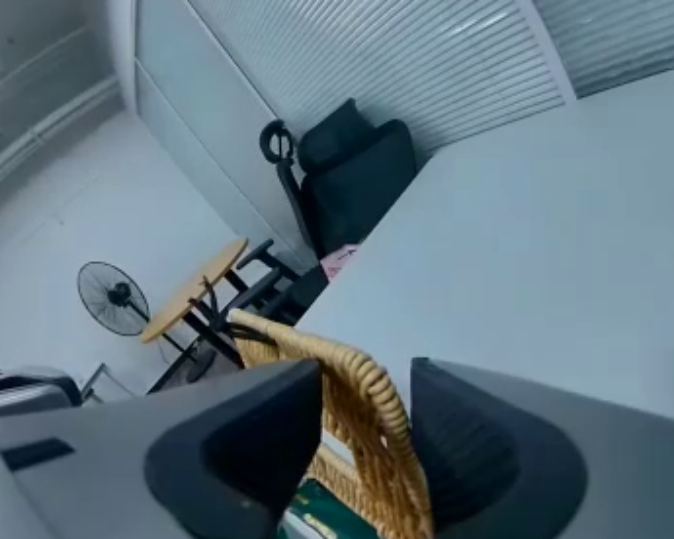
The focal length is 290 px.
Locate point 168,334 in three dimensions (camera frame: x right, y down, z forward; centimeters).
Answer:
(-170.8, 70.2, 286.8)

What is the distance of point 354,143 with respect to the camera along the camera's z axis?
0.909 m

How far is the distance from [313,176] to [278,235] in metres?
1.310

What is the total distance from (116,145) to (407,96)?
3.238 metres

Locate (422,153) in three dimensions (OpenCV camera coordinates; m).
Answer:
(0.279, -0.375, 0.884)

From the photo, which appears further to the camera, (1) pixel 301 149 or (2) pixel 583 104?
(1) pixel 301 149

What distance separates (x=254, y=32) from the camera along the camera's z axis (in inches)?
35.61

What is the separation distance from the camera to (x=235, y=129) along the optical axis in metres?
1.546

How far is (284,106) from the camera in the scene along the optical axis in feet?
3.725

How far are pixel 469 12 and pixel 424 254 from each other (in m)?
0.574

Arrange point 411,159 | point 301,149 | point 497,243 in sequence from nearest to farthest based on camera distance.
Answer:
point 497,243 < point 411,159 < point 301,149

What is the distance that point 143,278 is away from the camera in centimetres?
282.4

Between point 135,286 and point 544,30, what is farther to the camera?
point 135,286

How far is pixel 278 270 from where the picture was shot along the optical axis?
107.5 cm

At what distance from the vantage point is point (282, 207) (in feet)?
6.303

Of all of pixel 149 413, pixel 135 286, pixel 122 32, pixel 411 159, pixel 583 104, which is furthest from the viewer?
pixel 135 286

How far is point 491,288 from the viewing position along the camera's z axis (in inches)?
13.32

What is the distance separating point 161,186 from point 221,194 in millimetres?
894

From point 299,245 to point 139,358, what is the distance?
216.7 cm

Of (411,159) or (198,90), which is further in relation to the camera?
(198,90)

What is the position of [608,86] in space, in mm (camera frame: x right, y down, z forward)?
(583, -371, 404)

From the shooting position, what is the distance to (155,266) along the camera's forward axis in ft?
9.405

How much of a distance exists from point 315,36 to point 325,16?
0.275 feet
